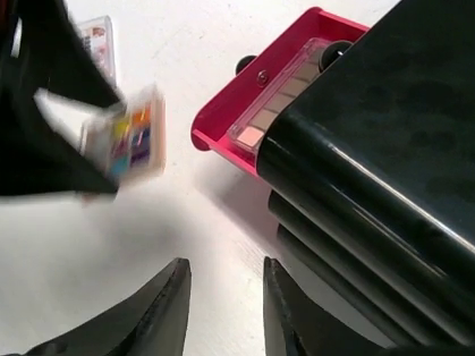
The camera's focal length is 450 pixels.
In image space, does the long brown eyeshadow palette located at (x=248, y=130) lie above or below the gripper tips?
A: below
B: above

B

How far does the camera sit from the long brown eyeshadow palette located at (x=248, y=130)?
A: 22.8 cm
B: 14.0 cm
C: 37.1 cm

C

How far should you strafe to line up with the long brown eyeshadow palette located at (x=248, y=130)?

Right by 0.8 cm

